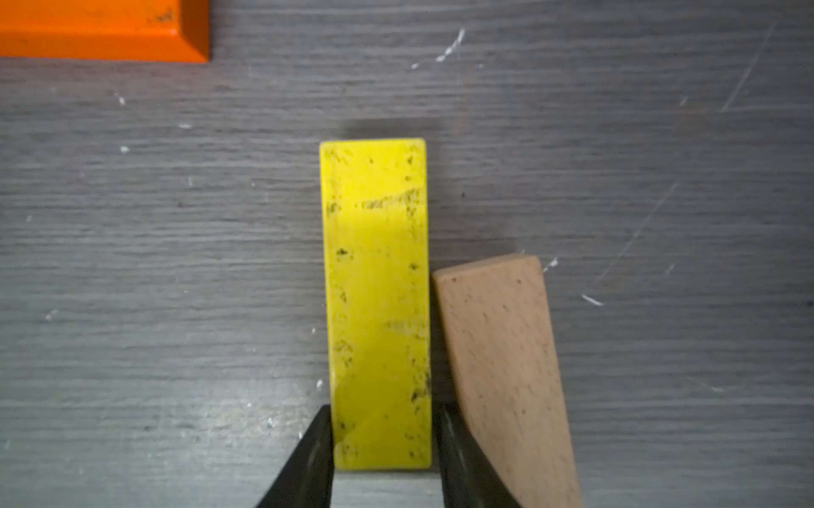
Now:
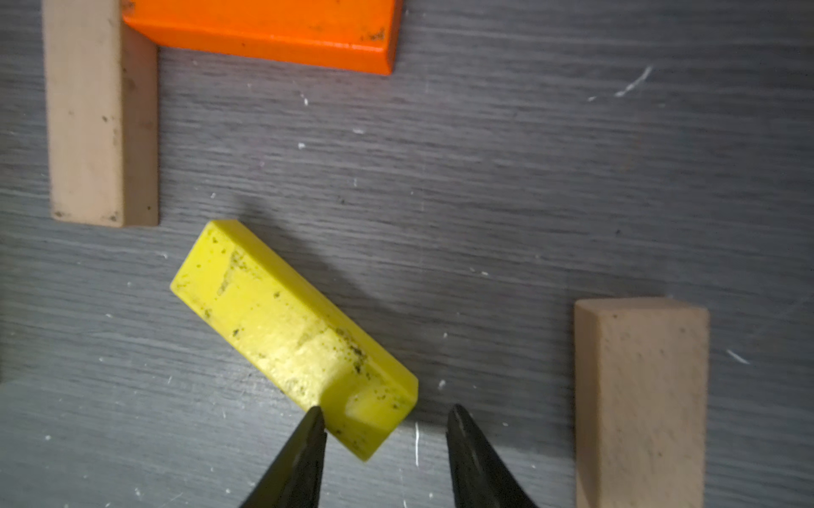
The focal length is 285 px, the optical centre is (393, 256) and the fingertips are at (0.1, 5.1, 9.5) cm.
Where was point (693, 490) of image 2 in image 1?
[561, 441]
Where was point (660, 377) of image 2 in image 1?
[509, 333]
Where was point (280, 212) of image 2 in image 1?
[112, 226]
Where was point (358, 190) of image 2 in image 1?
[194, 190]
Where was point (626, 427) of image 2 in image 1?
[487, 391]
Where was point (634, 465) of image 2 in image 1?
[503, 428]
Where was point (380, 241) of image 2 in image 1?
[228, 242]
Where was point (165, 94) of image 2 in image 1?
out of view
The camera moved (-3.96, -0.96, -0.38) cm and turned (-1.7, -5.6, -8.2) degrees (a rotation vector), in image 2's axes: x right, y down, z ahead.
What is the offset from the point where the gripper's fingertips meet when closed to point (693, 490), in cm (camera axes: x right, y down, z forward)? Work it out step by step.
Same point in image 1: (561, 441)
Lens distortion: small
Without the rotation = (561, 441) rotated by (1.7, 5.6, 8.2) degrees = (567, 465)
Parallax in x = 567 - 693 = -126 px
Pixels from centre = 567 - 393 = 174 px
Depth = (focal length × move right - pixels from centre × move ahead) / parallax = (285 × (-3.96) - 174 × (-0.38)) / (-126) = (-1128.6 - (-66.12)) / (-126) = -1062.48 / (-126) = 8.4 cm
Right of the camera ≈ 8.9 cm
Down from the camera ≈ 6.5 cm
From the fingertips = (right, down, depth) - fingertips = (8.9, 6.5, 8.4) - (0.1, 5.1, 9.5) = (8.8, 1.4, -1.1) cm
Between the fingers? no
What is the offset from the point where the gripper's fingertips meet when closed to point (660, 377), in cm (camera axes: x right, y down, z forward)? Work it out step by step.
Same point in image 1: (509, 333)
Lens distortion: small
Without the rotation = (509, 333) rotated by (1.7, 5.6, 8.2) degrees = (529, 345)
Parallax in x = 529 - 660 = -131 px
Pixels from centre = 529 - 393 = 136 px
Depth = (focal length × move right - pixels from centre × move ahead) / parallax = (285 × (-3.96) - 136 × (-0.38)) / (-131) = (-1128.6 - (-51.68)) / (-131) = -1076.92 / (-131) = 8.2 cm
Right of the camera ≈ 7.8 cm
Down from the camera ≈ 3.3 cm
From the fingertips = (right, down, depth) - fingertips = (7.8, 3.3, 8.2) - (0.1, 5.1, 9.5) = (7.7, -1.8, -1.3) cm
Between the fingers? no
